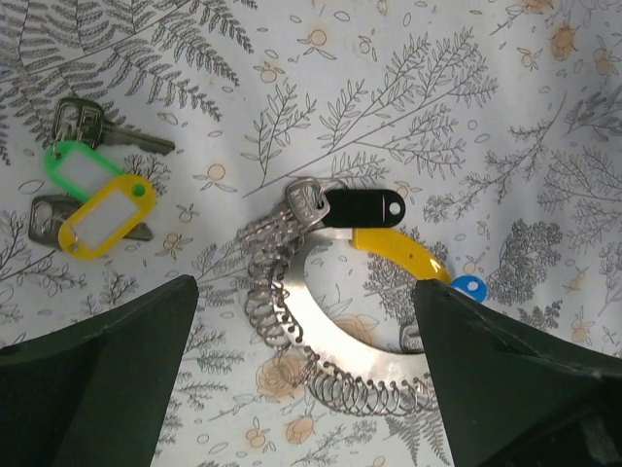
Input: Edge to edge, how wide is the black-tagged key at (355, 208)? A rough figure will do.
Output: The width of the black-tagged key at (355, 208) is 0.02 m.
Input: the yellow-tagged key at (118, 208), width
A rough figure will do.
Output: A gripper closing on the yellow-tagged key at (118, 208) needs an opening of about 0.02 m.
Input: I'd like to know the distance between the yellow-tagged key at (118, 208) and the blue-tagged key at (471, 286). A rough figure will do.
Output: The 3D distance between the yellow-tagged key at (118, 208) and the blue-tagged key at (471, 286) comes to 0.20 m.
